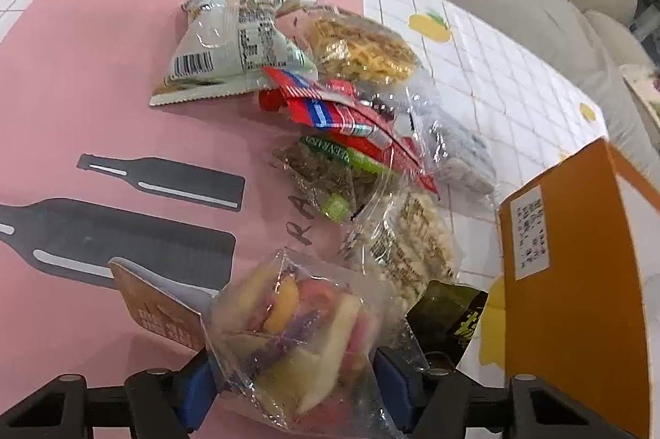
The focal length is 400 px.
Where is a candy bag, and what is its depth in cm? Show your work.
Location: (292, 331)
Edges: (212, 353), (377, 342)
Apparent size = √((377 - 212)² + (353 - 342)²) = 165 px
Real size ≈ 5.5 cm
Distance = focal length · real size / apparent size = 400 · 5.5 / 165 = 13.3 cm
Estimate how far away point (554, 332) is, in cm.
22.1
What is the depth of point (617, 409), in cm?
15.7
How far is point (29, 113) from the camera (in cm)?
19.7
